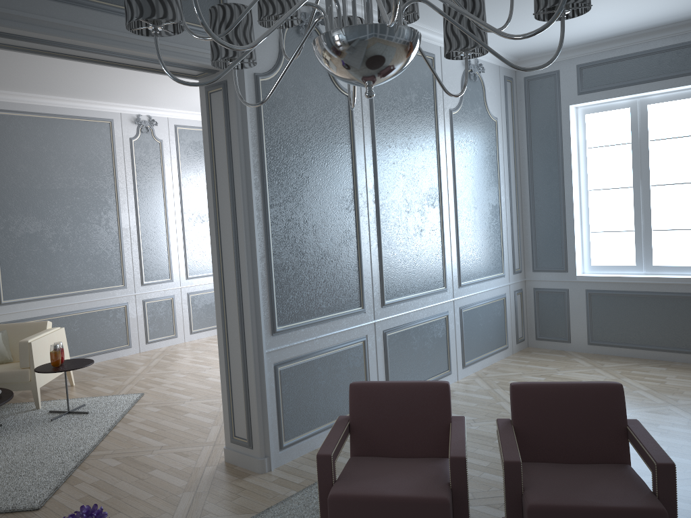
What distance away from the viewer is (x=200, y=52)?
2989mm

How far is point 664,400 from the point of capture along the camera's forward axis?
406cm

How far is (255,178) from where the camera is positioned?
3246 millimetres

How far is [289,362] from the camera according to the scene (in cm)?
341

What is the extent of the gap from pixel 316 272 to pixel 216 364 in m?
2.74

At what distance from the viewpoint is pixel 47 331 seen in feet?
16.7

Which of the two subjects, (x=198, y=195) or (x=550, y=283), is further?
(x=198, y=195)

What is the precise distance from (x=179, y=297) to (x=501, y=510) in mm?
5158

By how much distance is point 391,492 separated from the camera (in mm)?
2179

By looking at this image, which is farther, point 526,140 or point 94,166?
point 94,166

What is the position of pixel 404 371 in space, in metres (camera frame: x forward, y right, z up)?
(4.27, 0.42, -0.88)

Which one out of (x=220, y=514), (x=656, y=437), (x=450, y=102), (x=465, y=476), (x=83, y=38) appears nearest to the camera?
(x=465, y=476)

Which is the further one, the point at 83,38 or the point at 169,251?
the point at 169,251

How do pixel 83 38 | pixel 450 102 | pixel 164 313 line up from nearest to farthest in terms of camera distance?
pixel 83 38
pixel 450 102
pixel 164 313

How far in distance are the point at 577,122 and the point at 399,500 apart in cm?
442

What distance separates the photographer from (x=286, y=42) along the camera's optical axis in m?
3.43

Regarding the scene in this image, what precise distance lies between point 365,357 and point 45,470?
201cm

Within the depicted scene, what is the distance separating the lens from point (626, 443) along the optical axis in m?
2.40

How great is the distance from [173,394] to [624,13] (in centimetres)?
459

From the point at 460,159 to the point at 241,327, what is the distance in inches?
98.5

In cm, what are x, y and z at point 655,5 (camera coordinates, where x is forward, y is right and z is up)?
(428, 222, 174)

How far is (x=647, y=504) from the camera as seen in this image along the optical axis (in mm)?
1983

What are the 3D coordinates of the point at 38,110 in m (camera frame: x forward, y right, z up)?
(5.89, -3.03, 1.36)
